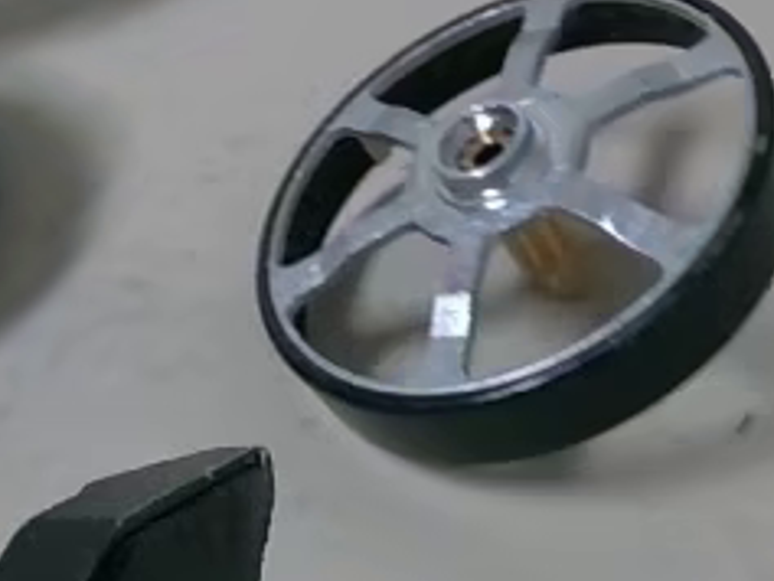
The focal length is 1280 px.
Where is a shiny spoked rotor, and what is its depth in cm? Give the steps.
Location: (491, 141)
Edge pixels: (310, 382), (762, 60)
Span in the image = sqrt((762 - 310)**2 + (382 - 60)**2) = 555 px
Actual span ~ 8.0 cm
Distance = focal length * actual span / span in the image = 1280 * 8.0 / 555 = 18.5 cm
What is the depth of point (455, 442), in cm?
17.0
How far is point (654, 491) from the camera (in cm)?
17.7
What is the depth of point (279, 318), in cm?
19.0
